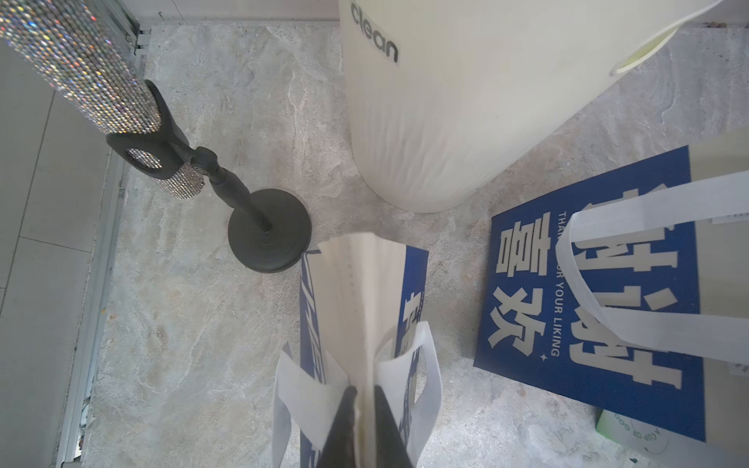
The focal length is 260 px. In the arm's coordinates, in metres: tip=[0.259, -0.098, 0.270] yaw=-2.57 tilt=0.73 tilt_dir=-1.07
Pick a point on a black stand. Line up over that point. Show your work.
Black stand: at (269, 221)
Where the gripper would land: (351, 339)
Offset right in the image ≈ -0.110 m
Offset up in the image ≈ 0.141 m
Image right, in the arm's axes = (cos(yaw), sin(yaw)) = (cos(-2.57), sin(-2.57)) = (-0.841, -0.541)
Image up, in the arm's axes = (-sin(yaw), cos(yaw)) = (0.541, -0.841)
Move = offset right × image right + offset up × image up = -0.110 × (-0.841, -0.541) + 0.141 × (0.541, -0.841) = (0.169, -0.059) m
New position = tip + move = (0.259, -0.098) + (0.169, -0.059) = (0.428, -0.157) m
Distance to move = √(0.169² + (-0.059)²) = 0.179 m
Already lined up (within 0.02 m)? 0.179 ≥ 0.02, so no
